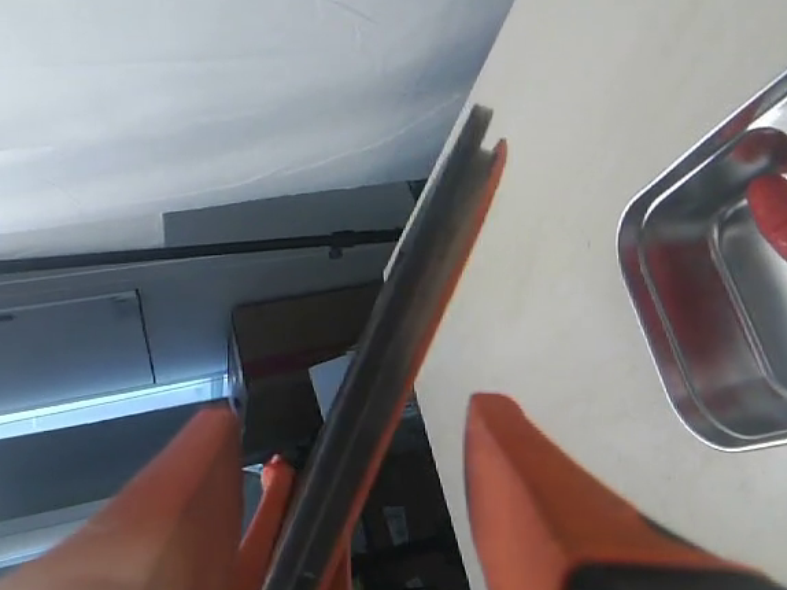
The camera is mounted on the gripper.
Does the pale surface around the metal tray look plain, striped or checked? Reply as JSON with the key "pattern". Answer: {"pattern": "plain"}
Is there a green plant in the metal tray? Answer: No, there is no green plant in the tray.
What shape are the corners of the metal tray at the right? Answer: Rounded
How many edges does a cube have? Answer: Twelve
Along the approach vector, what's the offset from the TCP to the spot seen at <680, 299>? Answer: 27.2 cm
